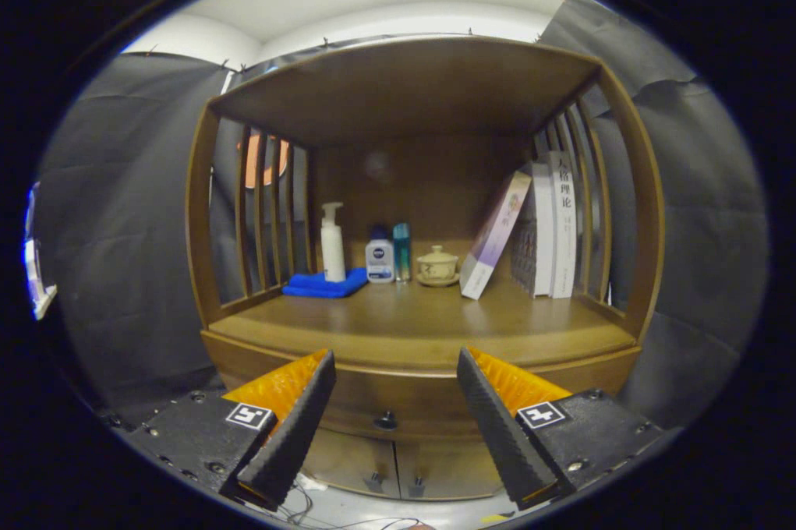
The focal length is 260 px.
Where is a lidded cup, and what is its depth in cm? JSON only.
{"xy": [436, 266], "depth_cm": 46.6}
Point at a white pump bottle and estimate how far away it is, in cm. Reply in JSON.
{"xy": [333, 243], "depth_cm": 50.4}
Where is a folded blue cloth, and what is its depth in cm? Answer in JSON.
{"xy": [323, 284], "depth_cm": 44.7}
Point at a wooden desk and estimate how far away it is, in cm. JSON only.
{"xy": [406, 331], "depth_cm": 28.7}
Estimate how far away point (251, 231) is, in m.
0.94
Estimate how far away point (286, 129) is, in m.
0.40
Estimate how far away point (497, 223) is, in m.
0.37
